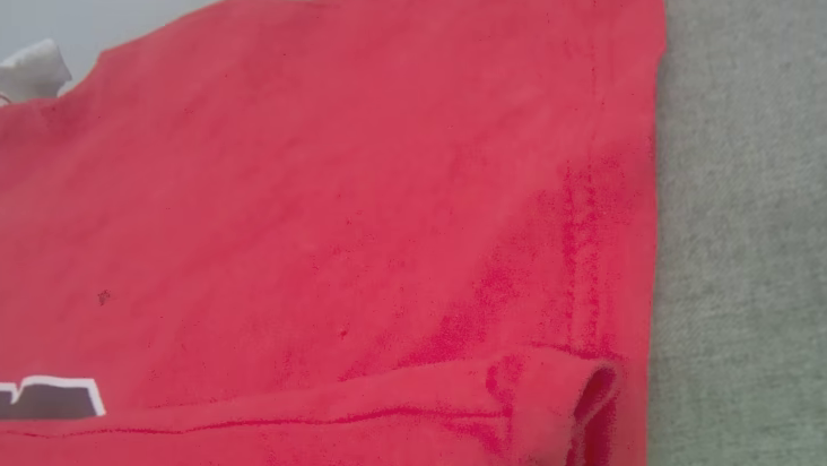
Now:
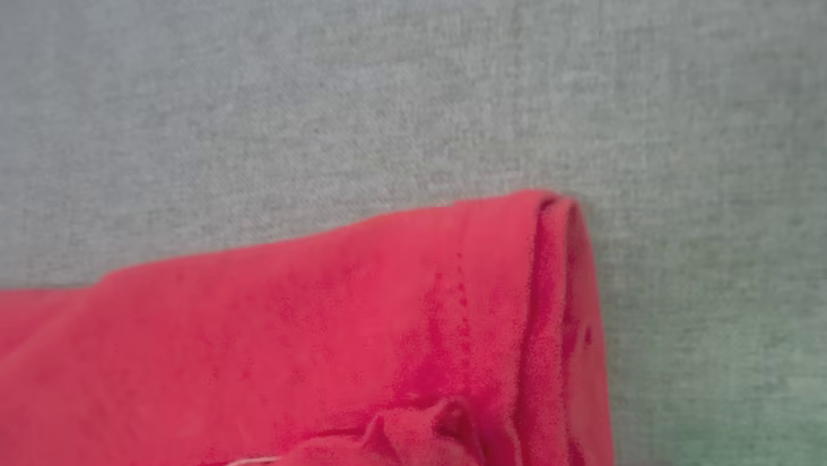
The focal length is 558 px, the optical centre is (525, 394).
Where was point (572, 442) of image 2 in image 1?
moved
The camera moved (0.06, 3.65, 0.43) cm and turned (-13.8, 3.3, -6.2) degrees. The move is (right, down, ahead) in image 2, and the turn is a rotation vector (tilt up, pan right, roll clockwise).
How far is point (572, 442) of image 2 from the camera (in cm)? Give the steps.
Match in image 1: it moved, so can't triangulate
Depth by eye ≈ 9.5 cm
